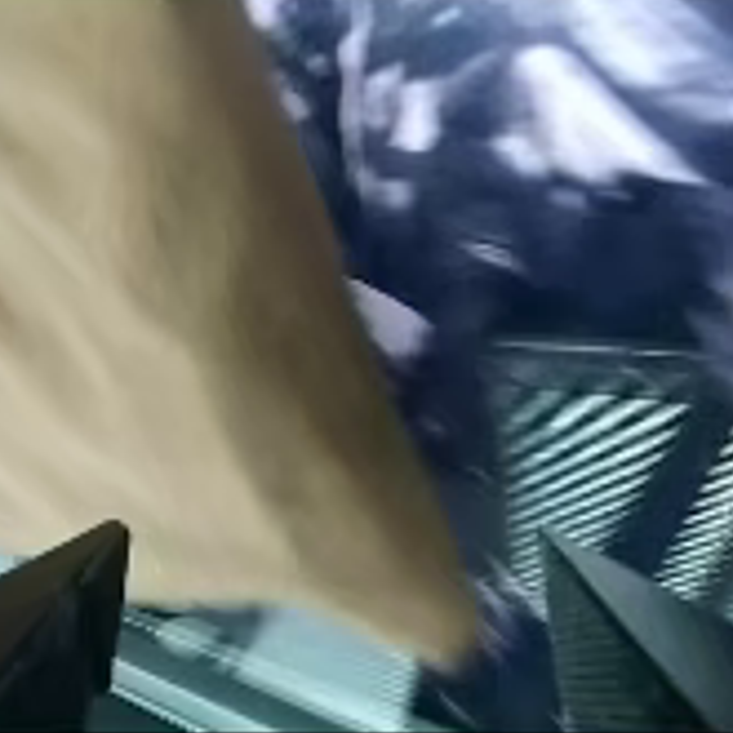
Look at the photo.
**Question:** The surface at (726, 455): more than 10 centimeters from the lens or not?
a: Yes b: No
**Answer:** a

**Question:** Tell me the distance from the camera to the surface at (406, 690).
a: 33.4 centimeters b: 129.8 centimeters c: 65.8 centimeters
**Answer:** a

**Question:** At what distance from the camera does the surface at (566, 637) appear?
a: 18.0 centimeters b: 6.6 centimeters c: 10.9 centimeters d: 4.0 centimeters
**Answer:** a

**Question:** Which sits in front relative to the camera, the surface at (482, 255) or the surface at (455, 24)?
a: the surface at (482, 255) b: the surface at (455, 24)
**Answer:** b

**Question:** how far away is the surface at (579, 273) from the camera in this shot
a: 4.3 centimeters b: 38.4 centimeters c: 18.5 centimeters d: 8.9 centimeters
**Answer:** c

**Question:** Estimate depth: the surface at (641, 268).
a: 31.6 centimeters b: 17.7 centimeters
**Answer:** b

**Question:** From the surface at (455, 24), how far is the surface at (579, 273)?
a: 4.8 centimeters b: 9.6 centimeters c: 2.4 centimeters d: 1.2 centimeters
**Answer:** a

